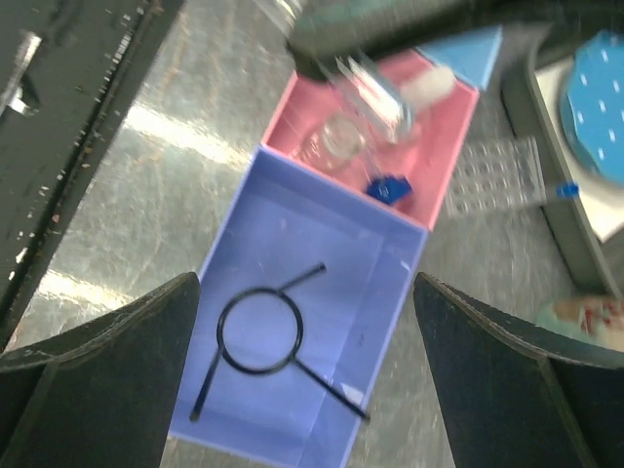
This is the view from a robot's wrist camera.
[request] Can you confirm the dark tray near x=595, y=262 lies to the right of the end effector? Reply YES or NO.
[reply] YES
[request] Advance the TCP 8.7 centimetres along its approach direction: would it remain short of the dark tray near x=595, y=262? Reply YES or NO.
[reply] YES
